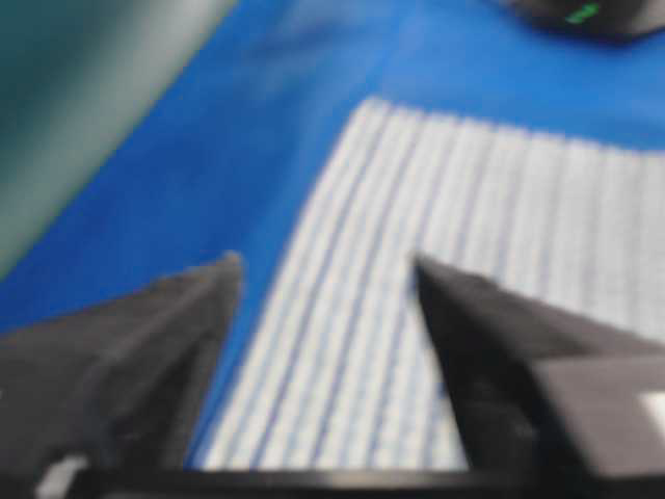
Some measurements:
Not the pixel distance, the real one: how far is the surface at (311, 370) from the surface at (174, 415) in inches?
approx. 9.6 in

Compare the surface at (311, 370) with the surface at (583, 80): which one is closer to the camera?
the surface at (311, 370)

How long would a straight line from the surface at (258, 359) to the surface at (498, 327) be in inches?
approx. 11.0 in

What's nearer the camera in this picture, the surface at (258, 359) or the surface at (498, 327)?
the surface at (498, 327)

Give me the depth of the surface at (658, 417). In inches, please.
approx. 3.5 in

